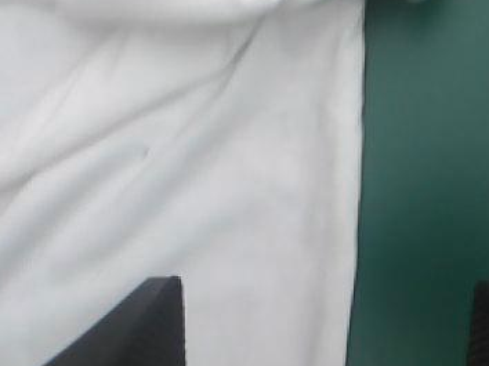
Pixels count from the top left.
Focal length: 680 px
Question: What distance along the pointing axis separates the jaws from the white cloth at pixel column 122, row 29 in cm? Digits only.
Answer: 14.8

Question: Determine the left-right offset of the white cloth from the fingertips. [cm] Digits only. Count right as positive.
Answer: -7.4

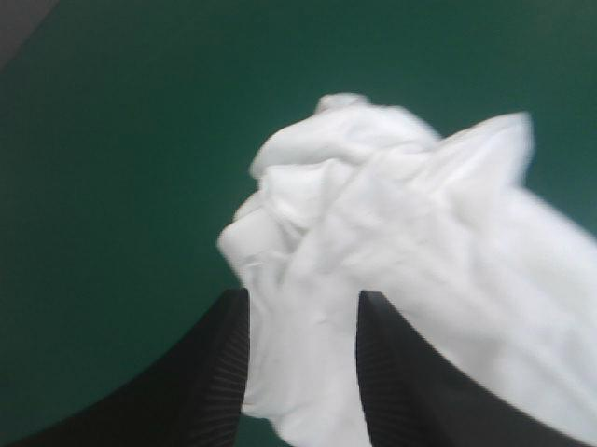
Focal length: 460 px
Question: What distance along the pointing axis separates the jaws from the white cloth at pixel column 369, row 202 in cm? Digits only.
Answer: 12.9

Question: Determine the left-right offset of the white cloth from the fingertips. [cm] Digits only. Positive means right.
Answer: 3.7

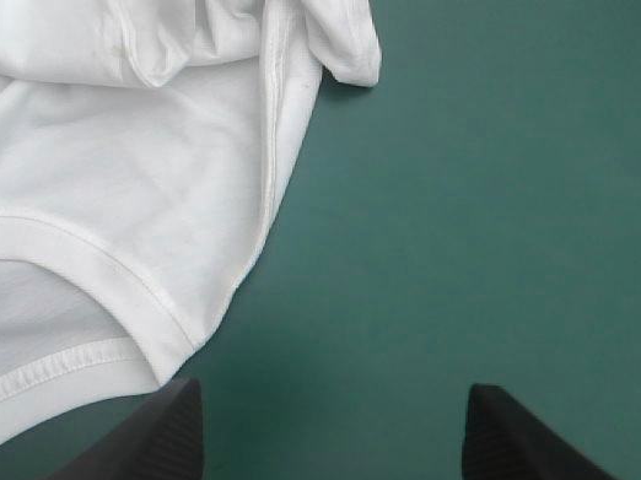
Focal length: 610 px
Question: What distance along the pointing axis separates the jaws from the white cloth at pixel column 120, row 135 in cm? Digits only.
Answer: 18.6

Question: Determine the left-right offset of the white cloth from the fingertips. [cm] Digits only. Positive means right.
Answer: -9.9

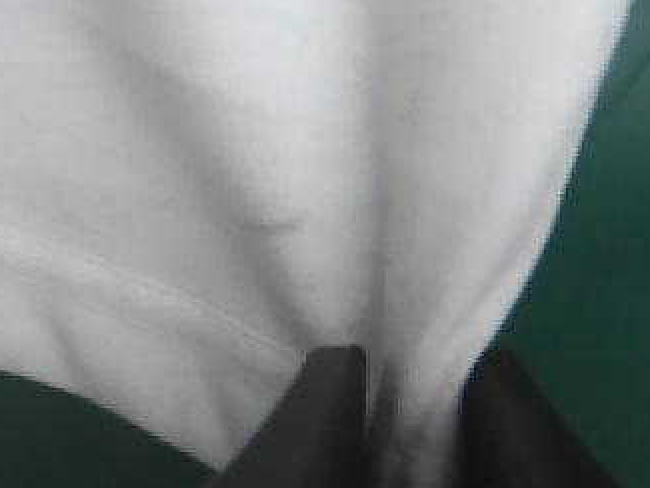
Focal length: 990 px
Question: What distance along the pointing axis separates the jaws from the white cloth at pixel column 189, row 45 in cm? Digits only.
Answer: 2.8

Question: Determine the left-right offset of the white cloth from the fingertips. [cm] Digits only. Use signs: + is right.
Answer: -3.0

